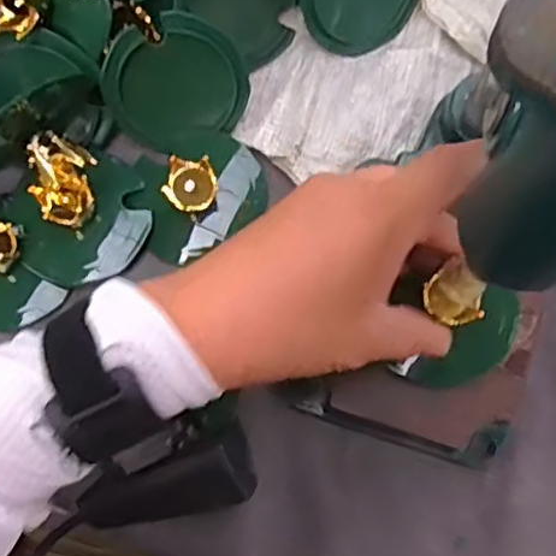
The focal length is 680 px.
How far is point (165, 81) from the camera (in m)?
0.360
